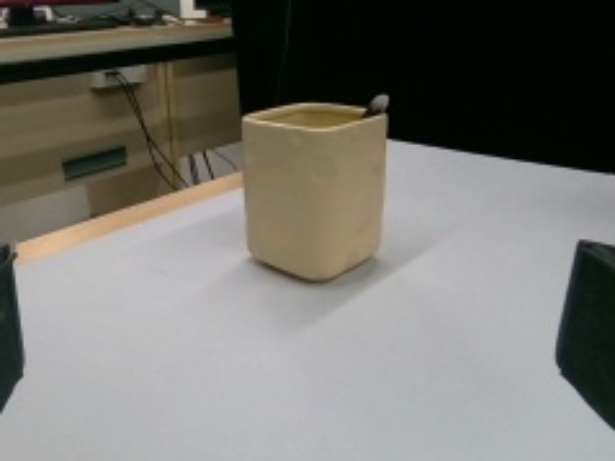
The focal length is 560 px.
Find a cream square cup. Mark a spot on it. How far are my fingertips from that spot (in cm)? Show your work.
Where the fingertips would meet: pixel (274, 265), depth: about 11.4 cm
Cream square cup: pixel (312, 142), depth: about 34.7 cm
Ahead = object depth - fingertip depth = 34.7 - 11.4 = 23.3 cm
Right of the fingertips: about 4.3 cm
Down from the fingertips: about -6.1 cm
Distance = sqrt(ahead^2 + right^2 + down^2) = sqrt(23.3^2 + 4.3^2 + (-6.1)^2) = 24.5 cm
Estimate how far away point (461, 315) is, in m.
0.34
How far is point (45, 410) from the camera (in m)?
0.28
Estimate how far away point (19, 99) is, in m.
1.43
